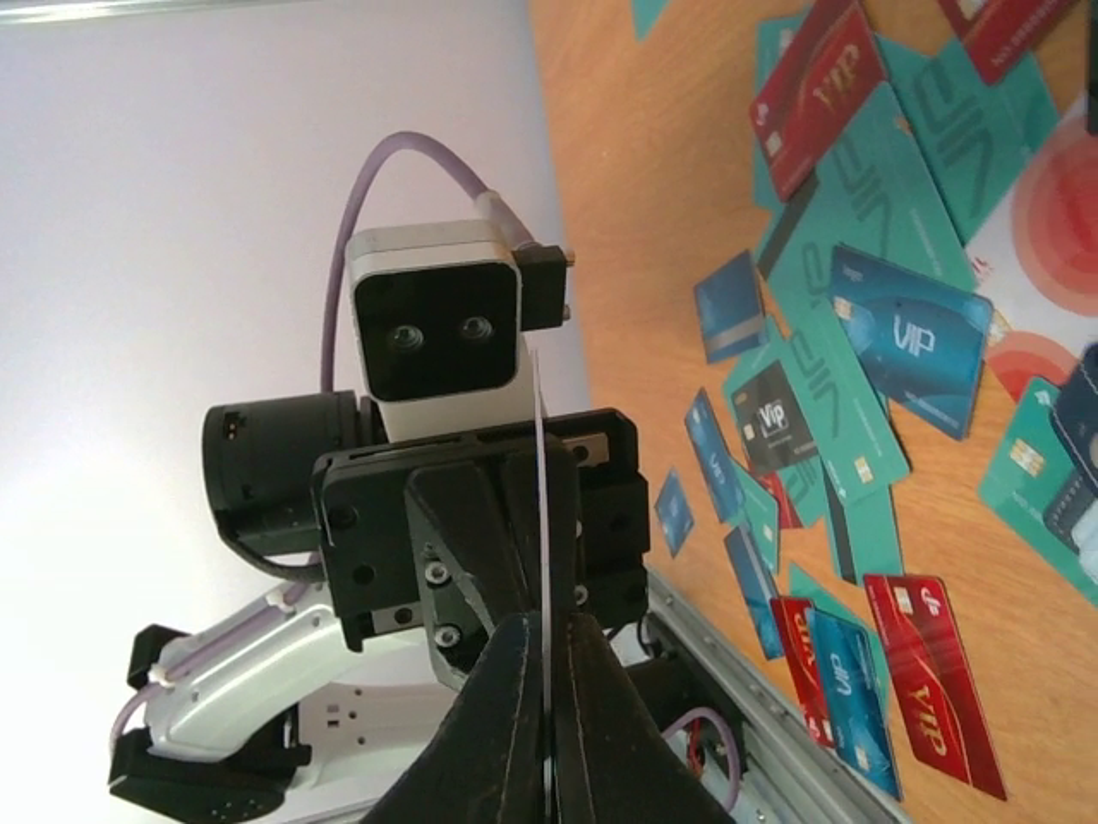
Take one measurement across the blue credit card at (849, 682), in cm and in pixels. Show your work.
Physical size: about 8.5 cm
Opposite edges: (835, 617), (870, 780)
Size in pixels = sqrt((870 - 835)^2 + (780 - 617)^2) = 167 px
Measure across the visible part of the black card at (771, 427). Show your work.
Physical size: about 5.4 cm
Opposite edges: (751, 377), (787, 465)
Size in pixels = sqrt((787 - 751)^2 + (465 - 377)^2) = 95 px
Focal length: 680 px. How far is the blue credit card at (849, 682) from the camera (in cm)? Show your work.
Depth = focal length * physical size / size in pixels = 680 * 8.5 / 167 = 34.6 cm
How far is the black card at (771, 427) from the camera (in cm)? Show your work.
Depth = focal length * physical size / size in pixels = 680 * 5.4 / 95 = 38.7 cm
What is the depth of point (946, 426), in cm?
24.8
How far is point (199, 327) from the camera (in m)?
0.779
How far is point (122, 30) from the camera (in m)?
0.736
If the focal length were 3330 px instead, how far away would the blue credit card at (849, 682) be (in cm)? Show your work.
Depth = focal length * physical size / size in pixels = 3330 * 8.5 / 167 = 169.5 cm
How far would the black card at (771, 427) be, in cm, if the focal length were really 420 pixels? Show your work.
Depth = focal length * physical size / size in pixels = 420 * 5.4 / 95 = 23.9 cm
